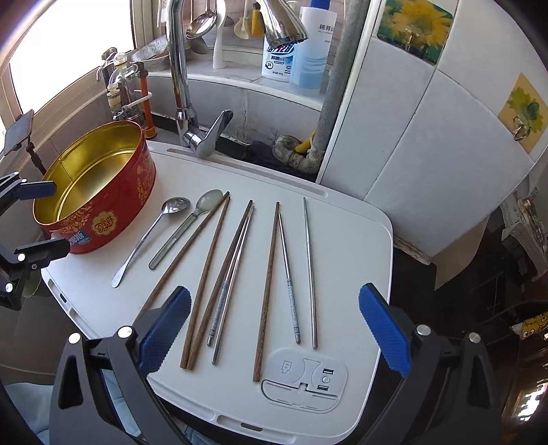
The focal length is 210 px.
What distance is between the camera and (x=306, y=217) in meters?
0.312

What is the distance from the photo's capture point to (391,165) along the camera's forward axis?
0.897ft

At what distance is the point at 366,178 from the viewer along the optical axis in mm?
320

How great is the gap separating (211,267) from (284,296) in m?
0.099

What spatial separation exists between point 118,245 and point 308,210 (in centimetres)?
30.4

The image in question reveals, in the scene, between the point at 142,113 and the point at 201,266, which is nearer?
the point at 201,266

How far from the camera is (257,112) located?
396 mm

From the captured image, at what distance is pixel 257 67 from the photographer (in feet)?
1.351

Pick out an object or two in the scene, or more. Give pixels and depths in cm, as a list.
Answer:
- metal spoon (176, 205): 29.0 cm
- round red tin (103, 205): 21.4 cm
- grey plastic spoon (182, 231): 27.9 cm
- white folding board (360, 240): 30.4 cm

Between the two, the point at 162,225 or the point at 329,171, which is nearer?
the point at 162,225

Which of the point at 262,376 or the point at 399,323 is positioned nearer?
the point at 399,323

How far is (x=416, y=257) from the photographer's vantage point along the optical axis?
14.30 inches

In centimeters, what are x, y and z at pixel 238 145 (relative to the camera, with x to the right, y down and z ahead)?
(-9.0, -19.8, 47.4)

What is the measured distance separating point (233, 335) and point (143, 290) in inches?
5.20

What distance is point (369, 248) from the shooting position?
297 millimetres

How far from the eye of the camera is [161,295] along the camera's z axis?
0.227 meters

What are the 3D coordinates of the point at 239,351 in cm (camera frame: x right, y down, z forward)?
(-4.2, 14.0, 20.4)

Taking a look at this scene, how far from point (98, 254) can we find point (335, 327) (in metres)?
0.361
